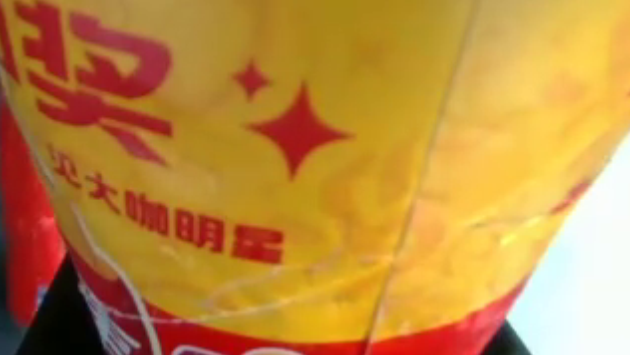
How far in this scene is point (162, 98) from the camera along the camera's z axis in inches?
1.64

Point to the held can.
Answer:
(317, 192)

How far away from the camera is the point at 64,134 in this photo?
4.7cm

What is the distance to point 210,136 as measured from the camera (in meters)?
0.043

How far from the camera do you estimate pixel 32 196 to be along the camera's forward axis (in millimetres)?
275

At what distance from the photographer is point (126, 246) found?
52 mm

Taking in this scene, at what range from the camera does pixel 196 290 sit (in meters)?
0.053

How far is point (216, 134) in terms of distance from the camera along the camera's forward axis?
4.3cm
